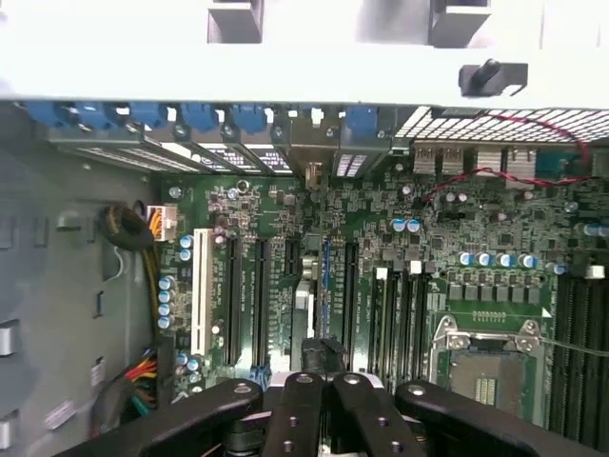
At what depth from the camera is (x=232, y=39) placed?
270 millimetres

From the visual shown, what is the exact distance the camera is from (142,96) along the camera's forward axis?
4.37 inches

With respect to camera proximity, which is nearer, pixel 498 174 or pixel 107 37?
pixel 498 174

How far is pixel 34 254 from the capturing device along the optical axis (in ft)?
0.533

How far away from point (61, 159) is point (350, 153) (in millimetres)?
135

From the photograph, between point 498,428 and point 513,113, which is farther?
point 513,113

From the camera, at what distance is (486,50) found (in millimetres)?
106

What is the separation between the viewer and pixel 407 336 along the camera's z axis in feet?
0.841

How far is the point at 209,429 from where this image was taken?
0.291 feet

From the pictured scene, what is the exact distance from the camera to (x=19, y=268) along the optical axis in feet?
0.508

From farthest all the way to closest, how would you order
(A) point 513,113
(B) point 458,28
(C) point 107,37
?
(C) point 107,37 > (B) point 458,28 > (A) point 513,113

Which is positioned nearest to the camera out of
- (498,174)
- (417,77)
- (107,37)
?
(417,77)

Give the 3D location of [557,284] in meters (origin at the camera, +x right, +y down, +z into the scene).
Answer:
(0.171, 0.035, 0.250)

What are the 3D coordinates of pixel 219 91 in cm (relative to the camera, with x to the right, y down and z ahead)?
(-2.5, -4.1, 11.0)

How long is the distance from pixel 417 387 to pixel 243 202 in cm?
18.7

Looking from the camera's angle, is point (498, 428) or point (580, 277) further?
point (580, 277)

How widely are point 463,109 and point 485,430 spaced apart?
0.277 feet

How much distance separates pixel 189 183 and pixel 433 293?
7.31 inches

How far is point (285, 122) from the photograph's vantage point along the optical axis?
150 millimetres

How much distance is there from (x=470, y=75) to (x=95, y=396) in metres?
0.239

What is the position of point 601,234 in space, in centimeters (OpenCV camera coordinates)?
(19.9, 0.1, 24.7)

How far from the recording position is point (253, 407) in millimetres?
96

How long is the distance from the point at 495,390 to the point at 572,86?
0.716 ft
